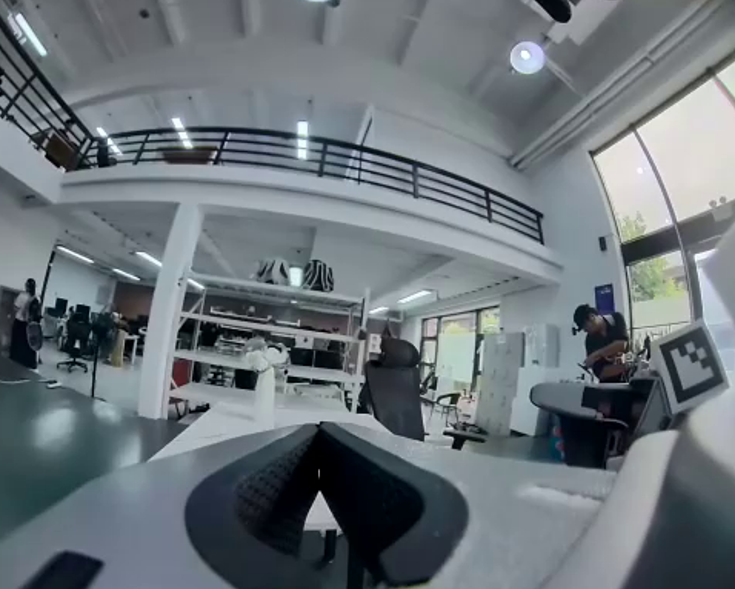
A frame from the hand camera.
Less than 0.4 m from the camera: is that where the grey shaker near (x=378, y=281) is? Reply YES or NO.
This image doesn't seem to have a grey shaker in it.

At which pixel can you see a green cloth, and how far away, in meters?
I can't answer that: there isn't a green cloth in the photo.

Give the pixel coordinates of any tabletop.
(x=234, y=428)

